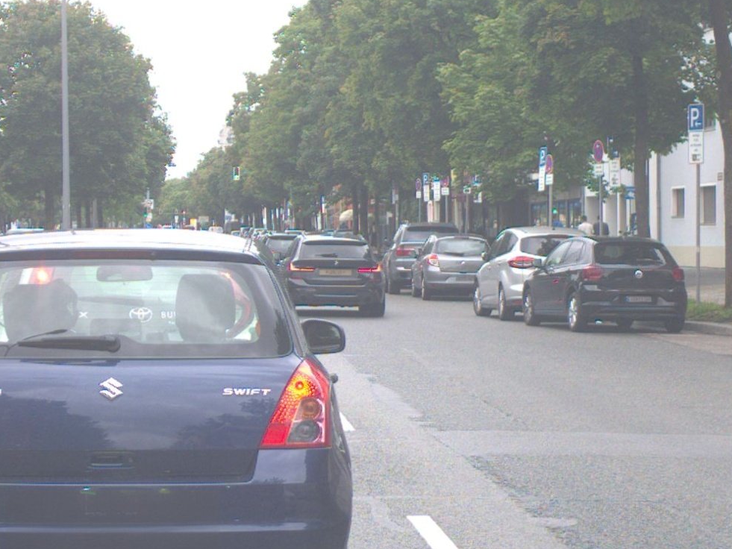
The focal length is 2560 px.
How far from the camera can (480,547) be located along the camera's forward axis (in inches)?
485

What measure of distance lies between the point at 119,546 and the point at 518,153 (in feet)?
167

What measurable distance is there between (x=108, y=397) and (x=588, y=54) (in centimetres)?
3800

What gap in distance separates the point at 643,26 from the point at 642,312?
27.2ft

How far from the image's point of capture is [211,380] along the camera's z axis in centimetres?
867

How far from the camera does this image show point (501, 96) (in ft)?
191

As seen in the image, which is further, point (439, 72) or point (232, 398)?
point (439, 72)

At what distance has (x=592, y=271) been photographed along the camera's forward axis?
3823 cm

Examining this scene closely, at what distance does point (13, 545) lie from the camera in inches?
336

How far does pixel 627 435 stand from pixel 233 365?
429 inches

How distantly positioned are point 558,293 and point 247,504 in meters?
32.2

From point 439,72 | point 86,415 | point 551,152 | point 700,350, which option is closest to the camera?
point 86,415

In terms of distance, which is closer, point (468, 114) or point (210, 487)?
point (210, 487)

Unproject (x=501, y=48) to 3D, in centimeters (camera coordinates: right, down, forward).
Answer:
(335, -557, 6356)

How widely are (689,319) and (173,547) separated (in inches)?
1212

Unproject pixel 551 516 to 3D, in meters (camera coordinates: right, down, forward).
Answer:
(1.00, 1.29, 13.82)

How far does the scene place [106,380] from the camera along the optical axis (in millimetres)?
8659

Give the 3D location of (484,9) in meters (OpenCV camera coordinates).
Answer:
(2.94, -6.51, 63.36)

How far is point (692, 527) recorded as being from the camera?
13332mm

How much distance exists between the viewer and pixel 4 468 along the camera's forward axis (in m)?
8.62

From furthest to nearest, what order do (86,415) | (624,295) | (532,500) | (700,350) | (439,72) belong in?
(439,72) → (624,295) → (700,350) → (532,500) → (86,415)

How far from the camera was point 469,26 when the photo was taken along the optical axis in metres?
63.4

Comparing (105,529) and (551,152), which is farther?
(551,152)
